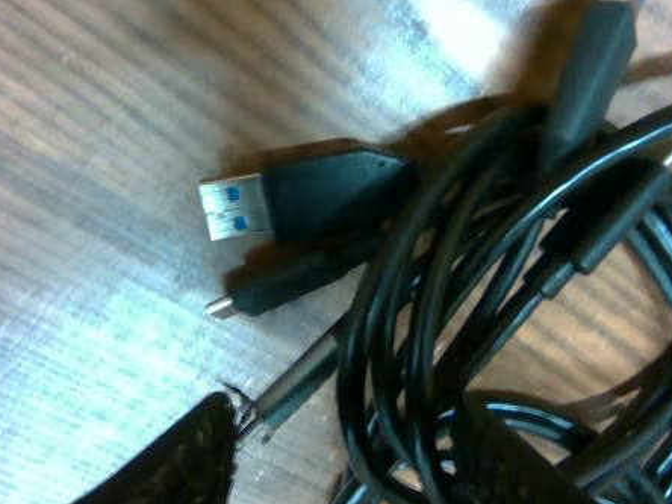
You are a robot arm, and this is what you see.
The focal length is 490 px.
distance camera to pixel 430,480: 9.7 cm
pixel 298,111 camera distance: 10.0 cm
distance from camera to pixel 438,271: 9.0 cm
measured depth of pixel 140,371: 11.7 cm
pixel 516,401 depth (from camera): 12.8 cm
